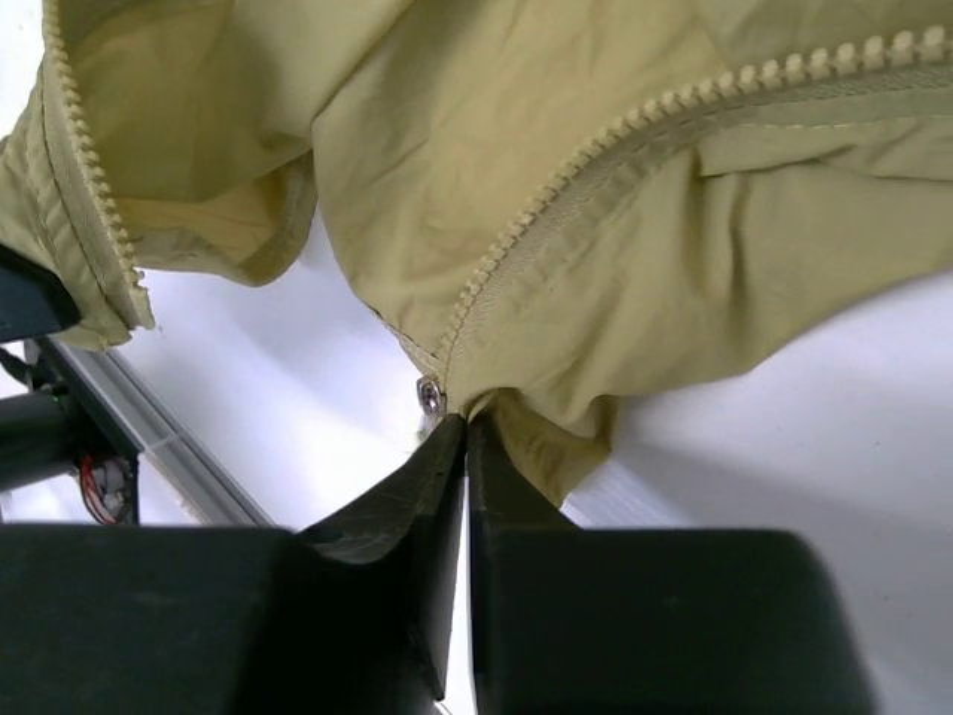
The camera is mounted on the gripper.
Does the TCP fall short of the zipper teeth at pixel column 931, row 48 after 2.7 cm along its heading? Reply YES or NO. NO
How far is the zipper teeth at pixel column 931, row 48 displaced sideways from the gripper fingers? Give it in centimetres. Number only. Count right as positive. +7.4
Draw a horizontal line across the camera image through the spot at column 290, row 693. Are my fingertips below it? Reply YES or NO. NO
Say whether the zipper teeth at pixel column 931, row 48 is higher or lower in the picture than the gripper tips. higher
